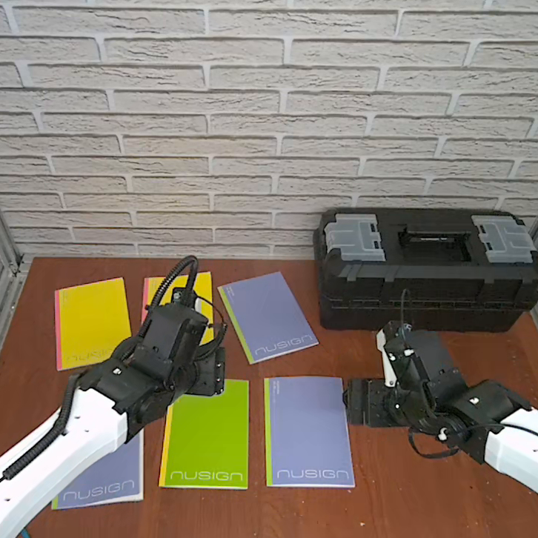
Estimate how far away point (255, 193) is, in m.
1.138
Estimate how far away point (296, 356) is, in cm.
107.6
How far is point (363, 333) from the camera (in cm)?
110.7
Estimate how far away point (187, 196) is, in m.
1.147
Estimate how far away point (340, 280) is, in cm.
98.5
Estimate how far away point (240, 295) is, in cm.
115.9
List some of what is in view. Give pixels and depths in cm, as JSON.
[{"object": "black plastic toolbox", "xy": [455, 270], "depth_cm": 98.1}]
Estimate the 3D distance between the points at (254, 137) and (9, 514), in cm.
80.7
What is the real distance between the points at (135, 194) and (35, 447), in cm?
75.9
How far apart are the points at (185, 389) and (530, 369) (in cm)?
74.2
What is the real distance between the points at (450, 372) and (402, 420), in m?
0.103
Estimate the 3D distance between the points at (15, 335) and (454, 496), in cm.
88.8
